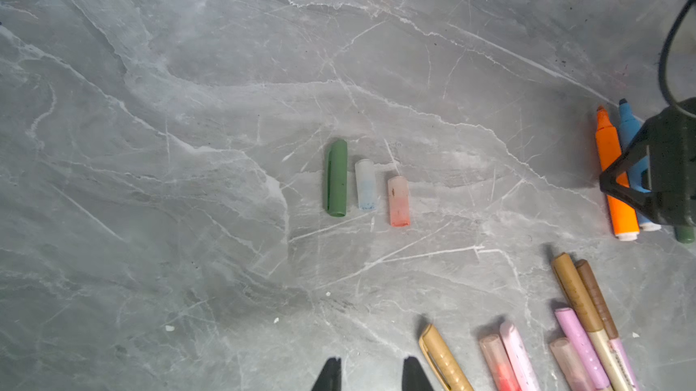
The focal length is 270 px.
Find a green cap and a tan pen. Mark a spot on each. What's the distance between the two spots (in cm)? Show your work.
Green cap: pixel (339, 154), depth ≈ 21.6 cm
Tan pen: pixel (436, 351), depth ≈ 19.3 cm
Difference in the image plane ≈ 15.5 cm
Depth difference = 21.6 - 19.3 = 2.3 cm
Straight-line distance = √(difference in the image plane² + depth difference²) = √(15.5² + 2.3²) = 15.7 cm
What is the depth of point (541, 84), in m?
0.27
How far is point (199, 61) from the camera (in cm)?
23.1
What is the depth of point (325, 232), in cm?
21.3
